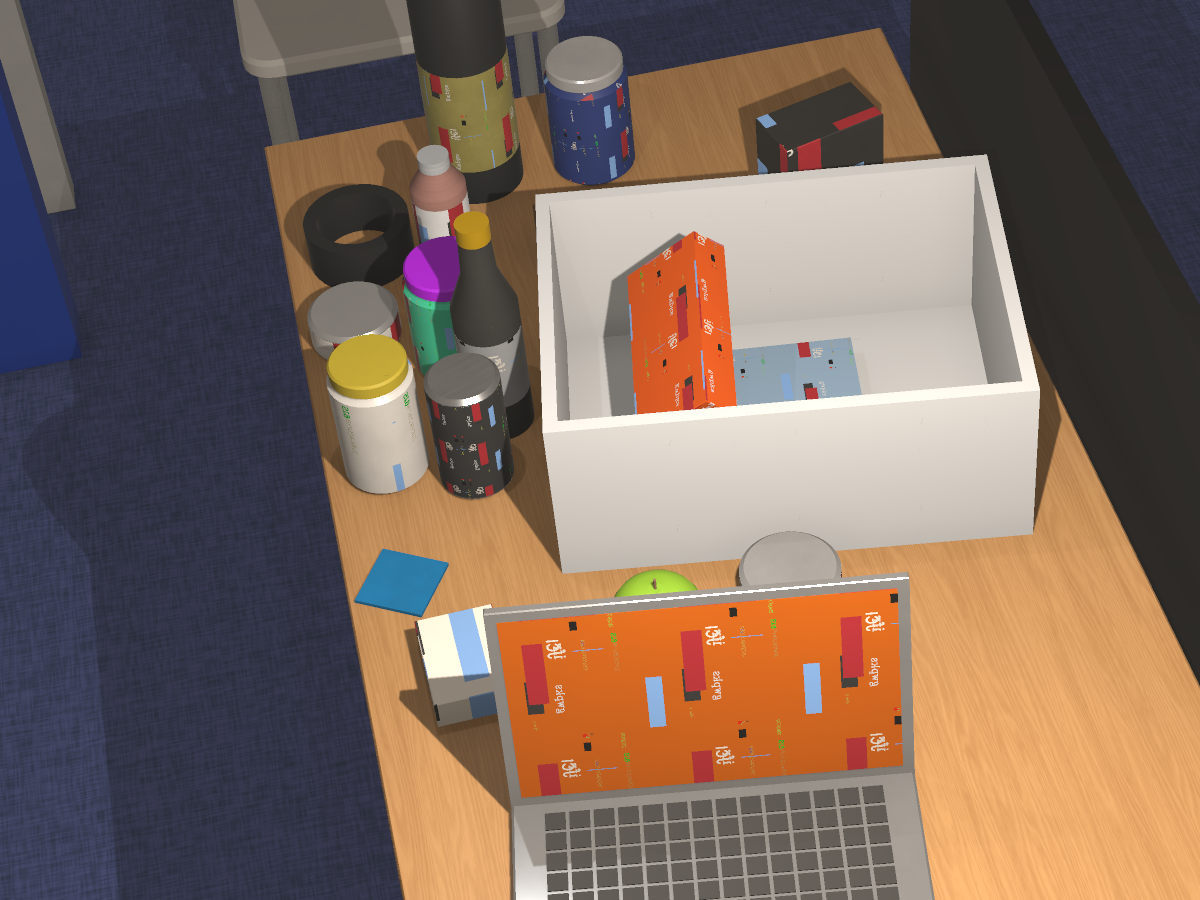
- If you stretched a string from the box at (682, 329) straight to the laptop at (713, 744), how long would it be? Tell me briefly.
- Roughly 0.37m.
- Measure how far the can at (352, 315) and the tile at (402, 582) are from each other. Tell me briefly.
- Close to 0.32m.
- What's the z-distance of the laptop at (713, 744) from the camera? Tell me briefly.
- The laptop at (713, 744) sits about 2.00m away.
- Can you tell if pixel (537, 312) is more than 2m away from the camera? Return a boolean.
- True
- What's the distance to the can at (352, 315) from the camera position? Tell me briefly.
- It's about 2.42m away.
- At what distance from the camera does the tile at (402, 582) appear? Tell me briefly.
- 2.22m.
- Distance of the box at (682, 329) from the lens? Tell me briefly.
- About 2.18m from the camera.
- Give me the difference in range between pixel (1121, 95) and pixel (754, 846), the first being farther. Tell me briefly.
- by 2.00m
